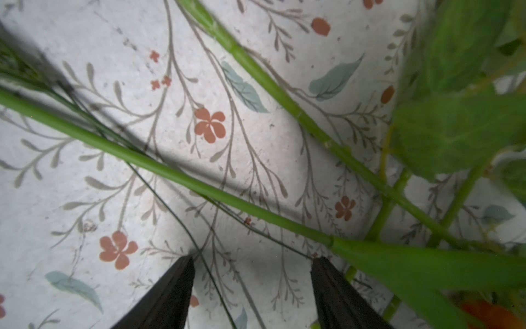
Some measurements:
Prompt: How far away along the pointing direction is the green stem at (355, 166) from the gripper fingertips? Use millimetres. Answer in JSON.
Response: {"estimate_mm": 21}

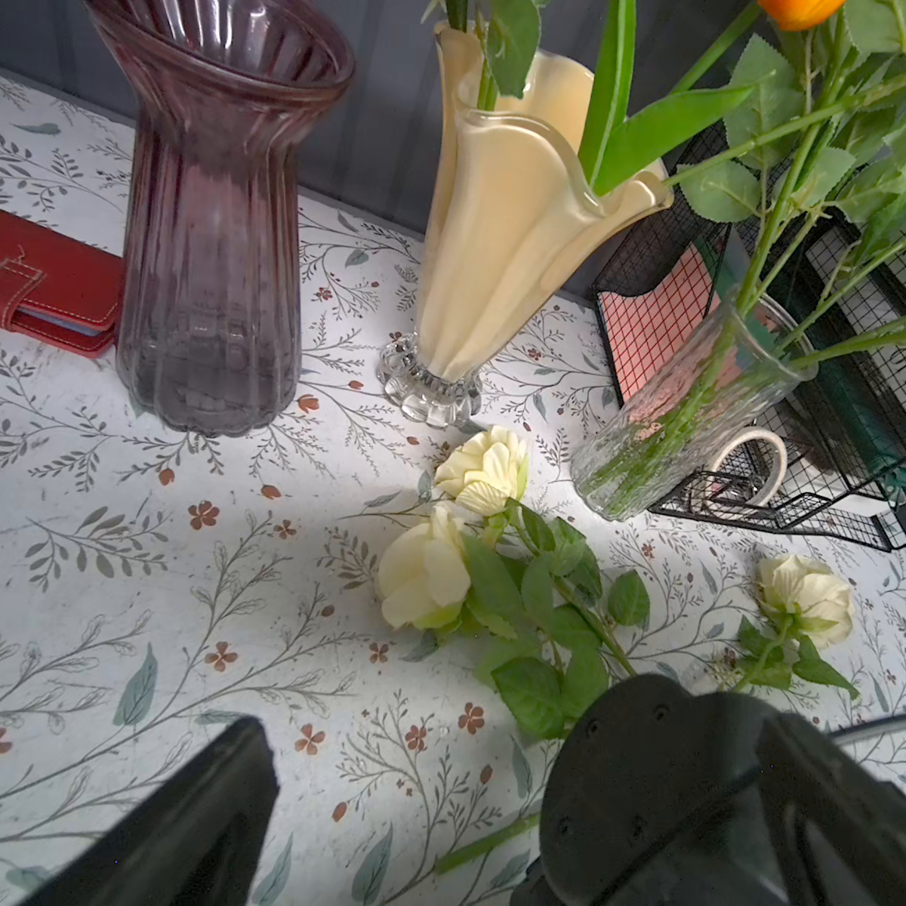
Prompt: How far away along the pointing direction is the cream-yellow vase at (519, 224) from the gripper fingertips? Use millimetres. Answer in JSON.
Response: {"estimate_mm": 233}

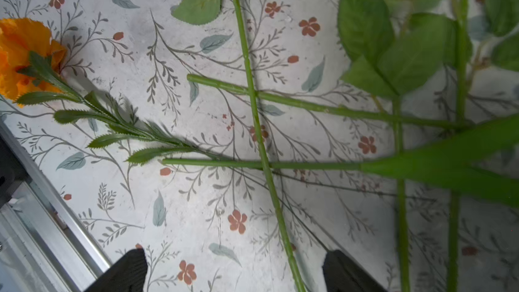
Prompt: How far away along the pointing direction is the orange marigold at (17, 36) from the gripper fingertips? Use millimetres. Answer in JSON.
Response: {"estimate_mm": 114}

